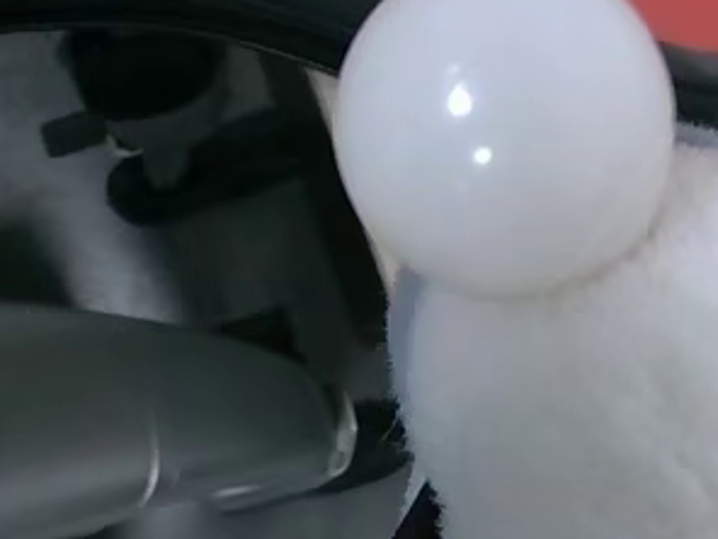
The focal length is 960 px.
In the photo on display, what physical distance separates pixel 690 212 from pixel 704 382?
12mm

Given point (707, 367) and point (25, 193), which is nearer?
point (707, 367)

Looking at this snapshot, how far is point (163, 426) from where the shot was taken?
37.9cm

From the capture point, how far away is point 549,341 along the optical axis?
0.060 meters

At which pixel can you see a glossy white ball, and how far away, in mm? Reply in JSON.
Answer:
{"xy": [503, 115], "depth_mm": 58}

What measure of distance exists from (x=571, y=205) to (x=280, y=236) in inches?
32.58

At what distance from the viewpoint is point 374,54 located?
0.064m

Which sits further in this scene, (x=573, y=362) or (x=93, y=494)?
(x=93, y=494)

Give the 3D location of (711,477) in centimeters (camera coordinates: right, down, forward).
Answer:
(2.3, 1.3, 5.9)

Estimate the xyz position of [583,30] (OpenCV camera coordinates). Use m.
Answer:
(0.014, -0.015, 0.060)

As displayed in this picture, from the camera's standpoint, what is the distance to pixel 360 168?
6.4cm

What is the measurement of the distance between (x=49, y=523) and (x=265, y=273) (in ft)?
1.776

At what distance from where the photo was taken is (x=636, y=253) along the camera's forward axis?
0.061 meters

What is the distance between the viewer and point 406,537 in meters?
0.071

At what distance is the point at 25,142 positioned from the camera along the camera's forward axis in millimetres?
927

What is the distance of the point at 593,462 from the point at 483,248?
0.015m

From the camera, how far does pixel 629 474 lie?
0.059 metres

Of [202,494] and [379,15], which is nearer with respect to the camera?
[379,15]
